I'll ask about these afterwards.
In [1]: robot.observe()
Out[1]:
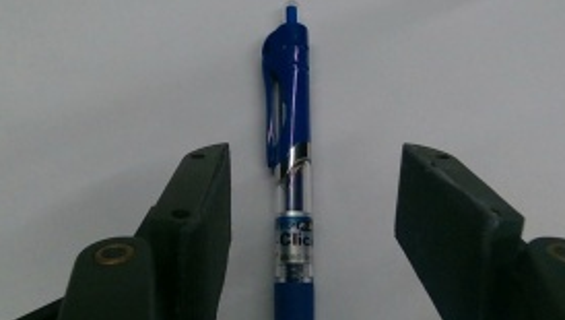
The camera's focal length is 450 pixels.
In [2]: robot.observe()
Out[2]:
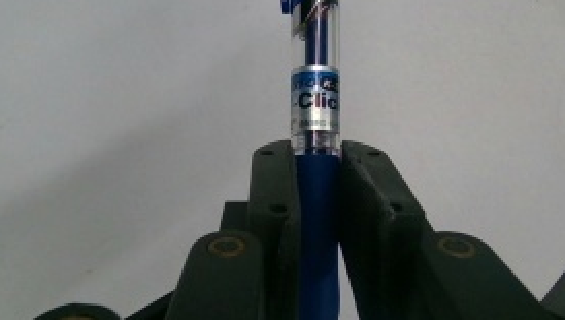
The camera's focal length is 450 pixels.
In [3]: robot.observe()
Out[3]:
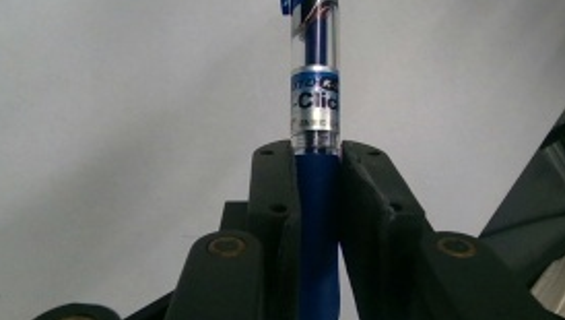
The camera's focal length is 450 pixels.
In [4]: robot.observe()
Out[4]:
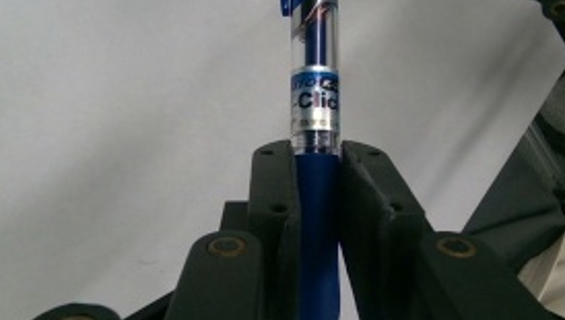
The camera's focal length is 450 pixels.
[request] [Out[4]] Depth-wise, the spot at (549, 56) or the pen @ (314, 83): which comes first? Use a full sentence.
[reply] Of the spot at (549, 56) and the pen @ (314, 83), the shallower in depth is the pen @ (314, 83).
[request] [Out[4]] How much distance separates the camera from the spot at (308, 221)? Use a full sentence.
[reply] The spot at (308, 221) sits 4.0 in from the camera.
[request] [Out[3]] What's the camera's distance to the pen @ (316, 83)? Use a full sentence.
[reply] The depth of the pen @ (316, 83) is 4.0 in.
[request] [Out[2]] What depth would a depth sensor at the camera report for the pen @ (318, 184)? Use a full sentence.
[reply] The distance between the lens and the pen @ (318, 184) is 4.0 in.
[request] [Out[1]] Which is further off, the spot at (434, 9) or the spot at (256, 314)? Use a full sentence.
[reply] Comparing the spot at (434, 9) with the spot at (256, 314), the object at greater depth is the spot at (434, 9).
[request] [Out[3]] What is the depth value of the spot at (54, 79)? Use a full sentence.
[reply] The estimated depth of the spot at (54, 79) from the camera is 5.6 in.
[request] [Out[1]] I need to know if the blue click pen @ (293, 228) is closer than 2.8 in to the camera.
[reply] no
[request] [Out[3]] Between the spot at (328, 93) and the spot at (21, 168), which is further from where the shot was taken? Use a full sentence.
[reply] Seen from the camera, of the spot at (21, 168) and the spot at (328, 93) the further one is the spot at (21, 168).
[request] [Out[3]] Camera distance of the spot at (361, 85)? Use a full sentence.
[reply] The scene depth at the spot at (361, 85) is 7.7 in.
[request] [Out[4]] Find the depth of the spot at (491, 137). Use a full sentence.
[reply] Seen from the camera, the spot at (491, 137) lies at a depth of 9.3 in.
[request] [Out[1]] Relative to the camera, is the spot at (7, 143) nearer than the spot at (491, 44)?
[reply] yes
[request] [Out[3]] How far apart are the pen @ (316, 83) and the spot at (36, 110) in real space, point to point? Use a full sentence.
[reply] The actual distance between the pen @ (316, 83) and the spot at (36, 110) is close to 3.6 in.
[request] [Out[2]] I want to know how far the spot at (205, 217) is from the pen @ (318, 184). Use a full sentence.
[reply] distance from the spot at (205, 217) to the pen @ (318, 184) is roughly 2.8 in
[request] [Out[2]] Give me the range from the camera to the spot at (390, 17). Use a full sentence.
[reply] The spot at (390, 17) appears at a camera distance of 8.0 in.
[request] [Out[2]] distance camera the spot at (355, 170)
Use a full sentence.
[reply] The camera sees the spot at (355, 170) at a depth of 3.7 in.
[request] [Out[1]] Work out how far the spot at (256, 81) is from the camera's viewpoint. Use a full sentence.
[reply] The photo places the spot at (256, 81) at a depth of 6.1 in.
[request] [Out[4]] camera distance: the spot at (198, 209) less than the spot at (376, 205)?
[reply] no
